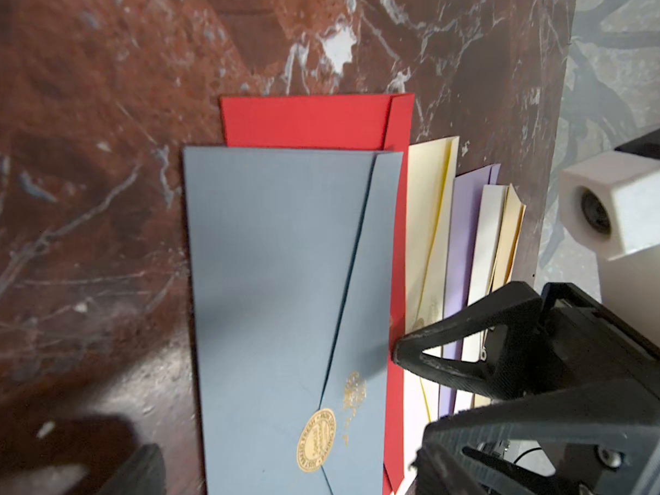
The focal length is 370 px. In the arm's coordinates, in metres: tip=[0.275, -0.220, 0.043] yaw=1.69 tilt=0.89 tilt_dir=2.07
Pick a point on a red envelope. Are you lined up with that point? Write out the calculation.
Red envelope: at (363, 122)
Spot straight below the gripper: (215, 413)
Offset right in the image: about 0.079 m
Offset up in the image: about 0.089 m
Image right, in the arm's axes = (cos(yaw), sin(yaw)) = (cos(1.69), sin(1.69)) = (-0.119, 0.993)
Image up, in the arm's axes = (-sin(yaw), cos(yaw)) = (-0.993, -0.119)
Move = offset right * image right + offset up * image up = 0.079 * (-0.119, 0.993) + 0.089 * (-0.993, -0.119) = (-0.098, 0.068) m
New position = tip + move = (0.275, -0.220) + (-0.098, 0.068) = (0.177, -0.152) m
Length of the move = sqrt((-0.098)^2 + 0.068^2) = 0.119 m
Lined up (within 0.02 m)? 0.119 >= 0.02, so no
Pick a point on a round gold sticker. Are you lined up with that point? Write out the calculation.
Round gold sticker: at (319, 431)
Spot straight below the gripper: (215, 413)
Offset right in the image: about 0.053 m
Offset up in the image: about -0.034 m
Image right, in the arm's axes = (cos(yaw), sin(yaw)) = (cos(1.69), sin(1.69)) = (-0.119, 0.993)
Image up, in the arm's axes = (-sin(yaw), cos(yaw)) = (-0.993, -0.119)
Move = offset right * image right + offset up * image up = 0.053 * (-0.119, 0.993) + (-0.034) * (-0.993, -0.119) = (0.027, 0.057) m
New position = tip + move = (0.275, -0.220) + (0.027, 0.057) = (0.302, -0.163) m
Length of the move = sqrt(0.027^2 + 0.057^2) = 0.063 m
Lined up (within 0.02 m)? 0.063 >= 0.02, so no
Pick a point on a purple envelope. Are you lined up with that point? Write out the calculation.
Purple envelope: at (469, 183)
Spot straight below the gripper: (215, 413)
Offset right in the image: about 0.229 m
Offset up in the image: about 0.065 m
Image right, in the arm's axes = (cos(yaw), sin(yaw)) = (cos(1.69), sin(1.69)) = (-0.119, 0.993)
Image up, in the arm's axes = (-sin(yaw), cos(yaw)) = (-0.993, -0.119)
Move = offset right * image right + offset up * image up = 0.229 * (-0.119, 0.993) + 0.065 * (-0.993, -0.119) = (-0.092, 0.220) m
New position = tip + move = (0.275, -0.220) + (-0.092, 0.220) = (0.183, 0.000) m
Length of the move = sqrt((-0.092)^2 + 0.220^2) = 0.238 m
Lined up (within 0.02 m)? 0.238 >= 0.02, so no
